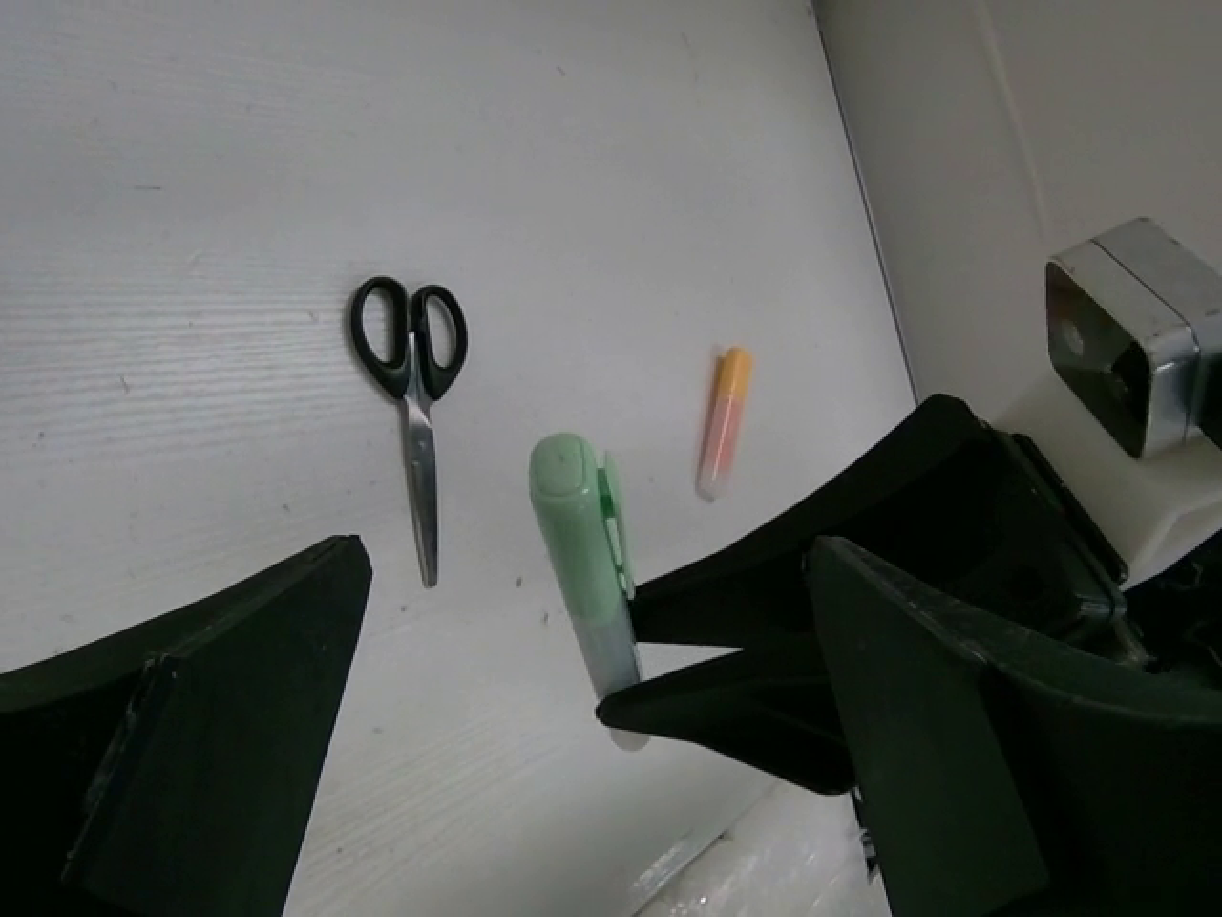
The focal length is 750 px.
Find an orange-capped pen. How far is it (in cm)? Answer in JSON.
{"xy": [736, 363], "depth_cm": 56.4}
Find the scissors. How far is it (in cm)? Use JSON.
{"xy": [413, 377], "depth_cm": 38.3}
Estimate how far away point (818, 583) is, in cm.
14.7
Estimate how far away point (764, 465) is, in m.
0.595
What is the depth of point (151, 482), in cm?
29.7
